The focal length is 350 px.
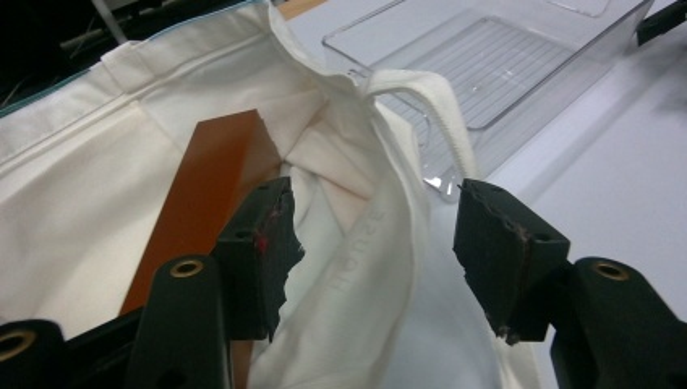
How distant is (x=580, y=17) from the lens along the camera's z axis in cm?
35.7

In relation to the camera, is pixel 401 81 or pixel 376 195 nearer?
pixel 401 81

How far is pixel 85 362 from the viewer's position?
62 millimetres

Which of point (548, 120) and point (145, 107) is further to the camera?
point (548, 120)

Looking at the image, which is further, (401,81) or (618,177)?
(618,177)

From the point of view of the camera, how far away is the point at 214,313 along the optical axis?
5.8 centimetres

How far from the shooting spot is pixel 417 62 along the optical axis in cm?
38.8

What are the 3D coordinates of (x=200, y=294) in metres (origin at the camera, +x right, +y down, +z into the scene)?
(-0.026, 0.018, 0.063)

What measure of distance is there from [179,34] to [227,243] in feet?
0.79

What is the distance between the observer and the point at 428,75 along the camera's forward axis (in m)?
0.16

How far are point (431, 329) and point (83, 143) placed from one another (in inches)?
10.47

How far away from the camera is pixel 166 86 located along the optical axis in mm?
276

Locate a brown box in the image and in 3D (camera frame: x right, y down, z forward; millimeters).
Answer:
(201,187), at (-86, -5, 213)

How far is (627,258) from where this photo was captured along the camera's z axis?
0.770ft

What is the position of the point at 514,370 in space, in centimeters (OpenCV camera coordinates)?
(9.7, 9.9, 19.8)

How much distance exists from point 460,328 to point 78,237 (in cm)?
26.6

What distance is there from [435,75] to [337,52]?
0.434 feet

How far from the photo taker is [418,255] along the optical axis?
0.15 meters
